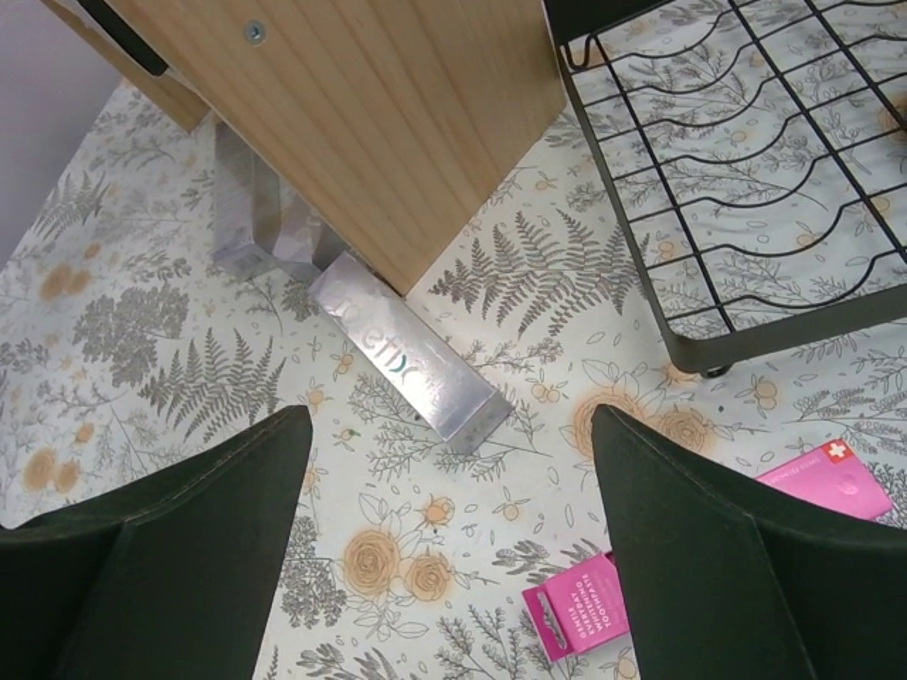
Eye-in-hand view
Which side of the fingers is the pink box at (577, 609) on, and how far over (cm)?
right by 6.2 centimetres
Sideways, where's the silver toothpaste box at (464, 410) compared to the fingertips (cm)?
right by 0.7 centimetres
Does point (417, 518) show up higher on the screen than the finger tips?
no
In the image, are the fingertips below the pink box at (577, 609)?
no
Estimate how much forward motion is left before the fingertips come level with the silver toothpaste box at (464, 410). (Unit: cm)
approx. 10.1 centimetres
